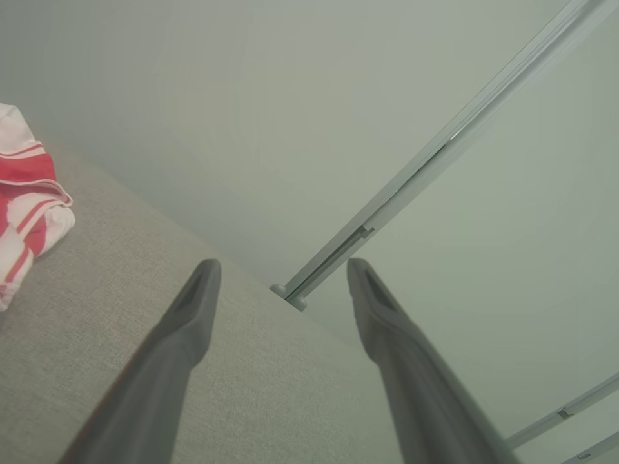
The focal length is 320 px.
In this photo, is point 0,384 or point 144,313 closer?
point 0,384

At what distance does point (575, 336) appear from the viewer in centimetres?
93.1

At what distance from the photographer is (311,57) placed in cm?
60.5

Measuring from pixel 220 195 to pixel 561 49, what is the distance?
0.733 m

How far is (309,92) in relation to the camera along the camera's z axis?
2.063 ft

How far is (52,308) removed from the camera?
0.198m

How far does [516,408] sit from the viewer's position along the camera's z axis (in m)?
1.032

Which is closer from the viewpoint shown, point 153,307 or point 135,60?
point 153,307

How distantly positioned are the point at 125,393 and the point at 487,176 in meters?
0.819

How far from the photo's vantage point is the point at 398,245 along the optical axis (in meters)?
0.787

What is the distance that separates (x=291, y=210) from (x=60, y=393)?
58.0 cm

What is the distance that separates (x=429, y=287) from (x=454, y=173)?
11.63 inches

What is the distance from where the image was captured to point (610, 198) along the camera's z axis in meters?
0.769

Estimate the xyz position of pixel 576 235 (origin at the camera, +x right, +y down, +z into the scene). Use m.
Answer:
(0.663, 0.009, 0.804)

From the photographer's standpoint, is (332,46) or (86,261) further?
(332,46)

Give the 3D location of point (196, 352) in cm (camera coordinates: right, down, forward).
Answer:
(-3.0, 3.2, 8.1)

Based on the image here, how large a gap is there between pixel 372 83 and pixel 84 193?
540 mm

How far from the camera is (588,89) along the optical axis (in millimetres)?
668

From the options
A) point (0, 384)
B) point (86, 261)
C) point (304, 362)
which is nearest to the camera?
point (0, 384)

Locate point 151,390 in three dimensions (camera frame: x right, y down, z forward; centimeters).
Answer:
(-3.3, 3.3, 6.2)

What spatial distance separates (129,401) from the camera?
58mm

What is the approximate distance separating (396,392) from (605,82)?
0.903 m

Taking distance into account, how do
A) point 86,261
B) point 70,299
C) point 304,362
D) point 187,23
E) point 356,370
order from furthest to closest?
point 187,23 → point 356,370 → point 304,362 → point 86,261 → point 70,299
